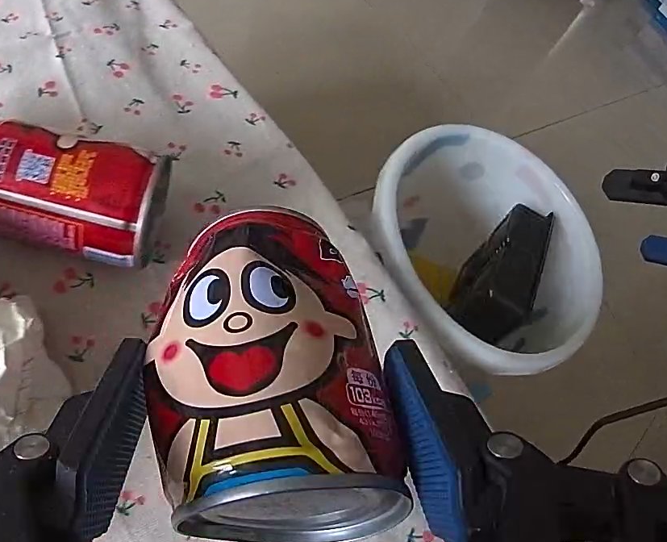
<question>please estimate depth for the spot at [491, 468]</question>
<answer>Close to 7.5 centimetres.</answer>
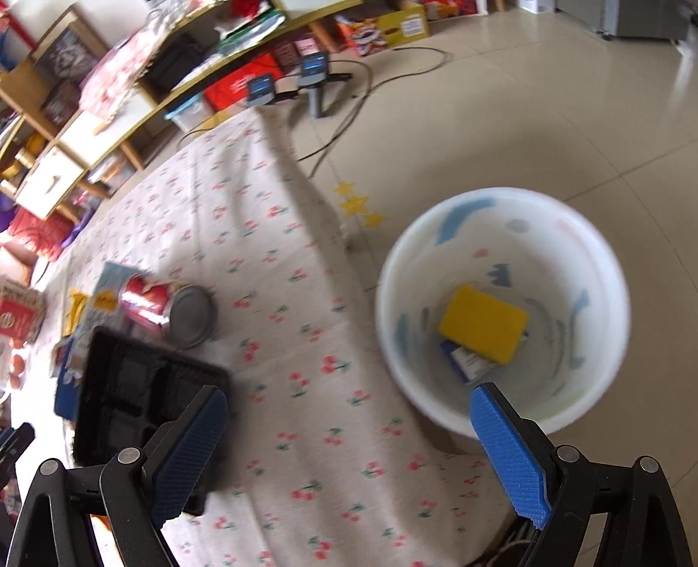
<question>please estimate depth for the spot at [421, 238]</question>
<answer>Close to 23.4 centimetres.</answer>
